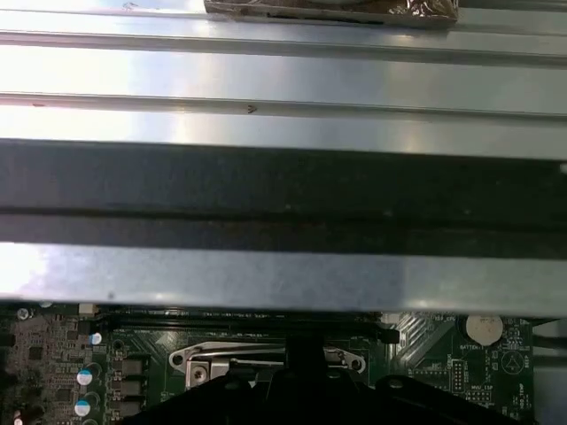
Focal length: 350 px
[request] Tell me whether the surface at column 112, row 411 is closer to the camera than the surface at column 53, row 41.
[reply] Yep
[request] Compute the norm of the vector from the surface at column 27, row 316 to the surface at column 400, row 19. No need to be exact. Tell me briefly.
[reply] Close to 27 cm.
[request] How far does the camera sit from the surface at column 400, row 19? No need to be exact. Tell me briefly.
[reply] 22 cm.
[request] is the surface at column 520, row 102 further away than 9 cm from cam
[reply] Yep
[request] Tell me how far it is between the surface at column 112, row 411 and the surface at column 63, row 61. No need to be exact. Tell me briefly.
[reply] Straight line: 21 cm.
[request] Distance, the surface at column 520, row 102 to the surface at column 53, row 41? No need to be exact. Tell me briefly.
[reply] Roughly 30 cm in a straight line.
[request] Less than 10 cm from the camera: is that where the surface at column 129, row 385 is?
[reply] Nope
